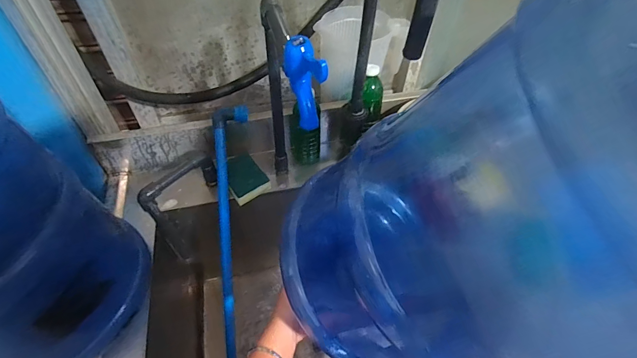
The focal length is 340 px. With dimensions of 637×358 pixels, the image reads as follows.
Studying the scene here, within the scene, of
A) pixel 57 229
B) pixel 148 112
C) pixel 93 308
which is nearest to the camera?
pixel 57 229

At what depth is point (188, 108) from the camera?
820mm

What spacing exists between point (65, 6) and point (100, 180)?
1.331ft

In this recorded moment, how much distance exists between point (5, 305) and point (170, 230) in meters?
0.347

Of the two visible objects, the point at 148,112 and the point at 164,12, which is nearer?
the point at 164,12

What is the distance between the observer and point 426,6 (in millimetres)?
310

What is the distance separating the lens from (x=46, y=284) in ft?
1.265

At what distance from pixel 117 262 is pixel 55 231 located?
105 mm

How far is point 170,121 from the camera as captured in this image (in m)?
0.822

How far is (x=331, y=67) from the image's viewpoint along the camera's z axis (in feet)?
2.291

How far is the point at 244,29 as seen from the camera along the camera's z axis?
0.707 m

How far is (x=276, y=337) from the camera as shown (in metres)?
0.409

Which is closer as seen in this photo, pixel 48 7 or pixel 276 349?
pixel 276 349

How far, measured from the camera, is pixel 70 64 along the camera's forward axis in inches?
25.69

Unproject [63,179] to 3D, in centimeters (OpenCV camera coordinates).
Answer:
(-30.0, 0.1, 39.6)

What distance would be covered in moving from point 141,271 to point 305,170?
384 millimetres

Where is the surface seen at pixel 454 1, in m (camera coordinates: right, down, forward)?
(0.290, -0.380, 0.719)

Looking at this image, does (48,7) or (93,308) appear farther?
(48,7)

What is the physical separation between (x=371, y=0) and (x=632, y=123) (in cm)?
38.8

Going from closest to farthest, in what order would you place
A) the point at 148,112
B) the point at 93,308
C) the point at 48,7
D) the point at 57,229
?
the point at 57,229 → the point at 93,308 → the point at 48,7 → the point at 148,112

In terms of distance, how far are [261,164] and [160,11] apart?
14.49 inches

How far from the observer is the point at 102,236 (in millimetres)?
446

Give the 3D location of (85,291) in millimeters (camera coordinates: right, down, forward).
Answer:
(-298, 144, 430)
